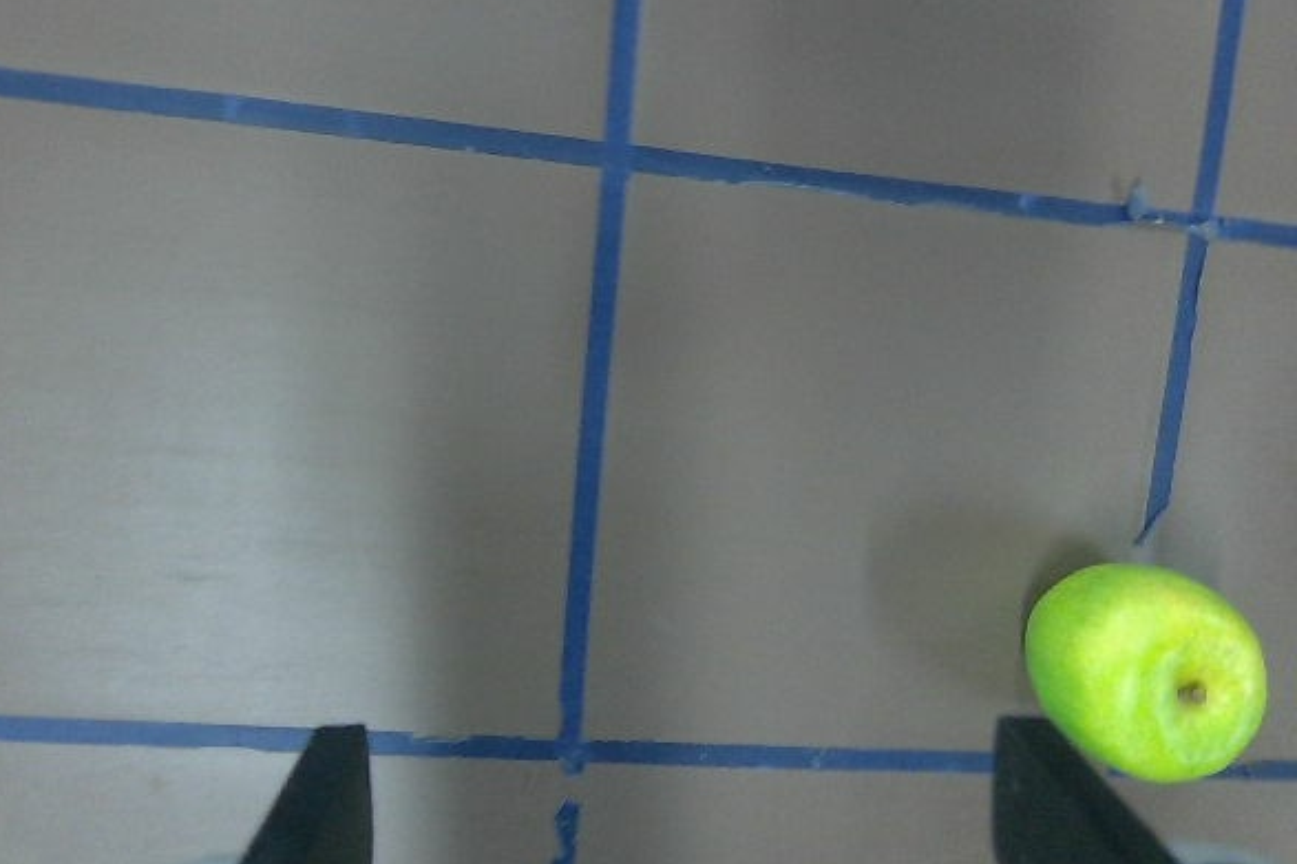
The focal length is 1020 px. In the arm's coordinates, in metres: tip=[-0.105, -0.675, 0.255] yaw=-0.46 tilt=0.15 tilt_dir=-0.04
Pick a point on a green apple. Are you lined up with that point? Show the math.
Green apple: at (1147, 670)
Going straight down, the gripper lands at: (544, 480)
Offset right in the image ≈ 0.235 m
Offset up in the image ≈ -0.076 m
Image right, in the arm's axes = (cos(yaw), sin(yaw)) = (cos(-0.46), sin(-0.46)) = (0.896, -0.444)
Image up, in the arm's axes = (-sin(yaw), cos(yaw)) = (0.444, 0.896)
Move = offset right × image right + offset up × image up = 0.235 × (0.896, -0.444) + (-0.076) × (0.444, 0.896) = (0.177, -0.172) m
Target = tip + move = (-0.105, -0.675) + (0.177, -0.172) = (0.072, -0.847) m
Length of the move = √(0.177² + (-0.172)²) = 0.247 m
Lined up (within 0.02 m)? 0.247 ≥ 0.02, so no
